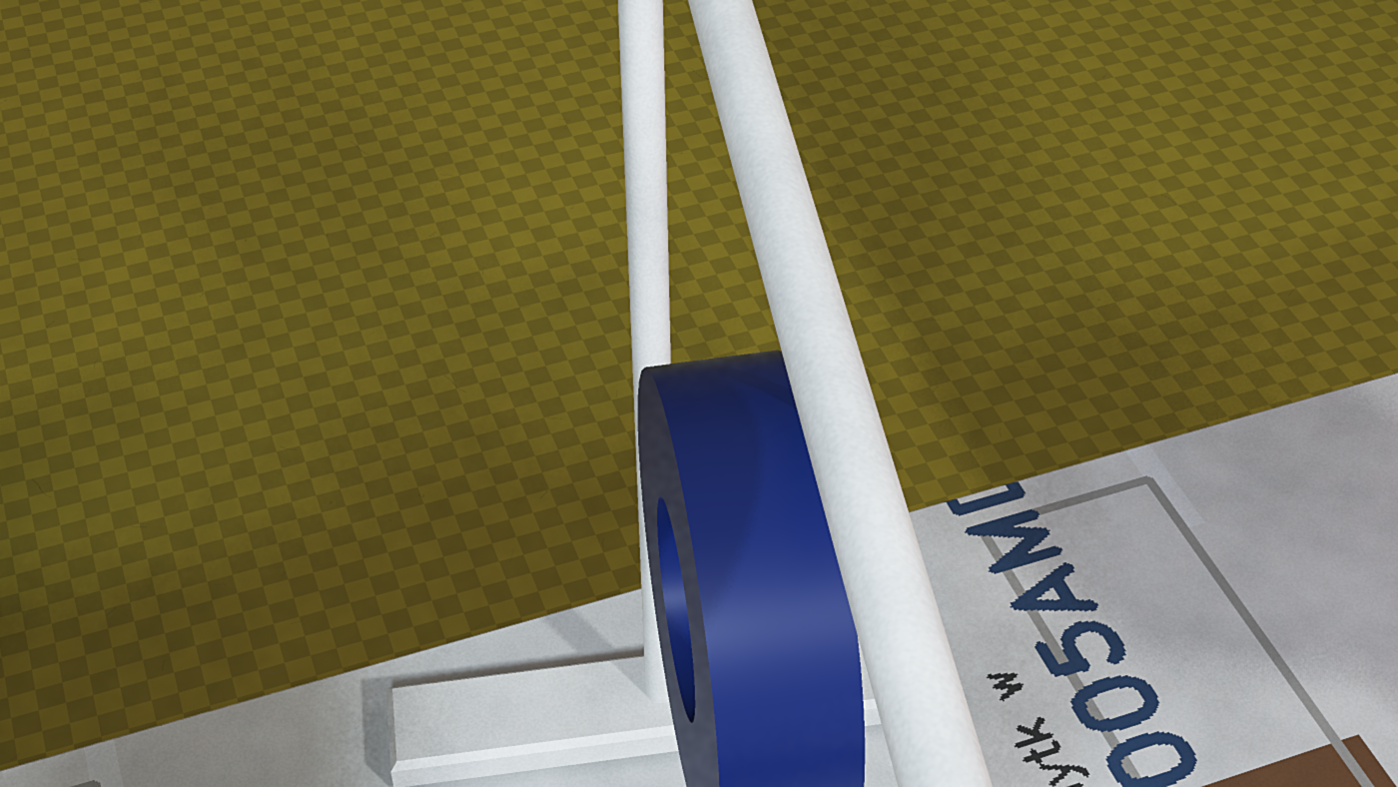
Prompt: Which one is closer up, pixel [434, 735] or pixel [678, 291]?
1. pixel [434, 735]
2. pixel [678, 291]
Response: 1

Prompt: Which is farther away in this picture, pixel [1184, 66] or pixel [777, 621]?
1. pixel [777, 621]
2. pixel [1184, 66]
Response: 2

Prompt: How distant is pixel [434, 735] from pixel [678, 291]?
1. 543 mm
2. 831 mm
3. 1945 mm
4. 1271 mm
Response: 4

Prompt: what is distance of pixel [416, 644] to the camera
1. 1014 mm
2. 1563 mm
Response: 2

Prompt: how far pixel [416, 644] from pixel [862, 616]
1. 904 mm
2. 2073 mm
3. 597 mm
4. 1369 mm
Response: 4

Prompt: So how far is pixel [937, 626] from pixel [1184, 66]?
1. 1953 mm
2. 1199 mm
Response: 1

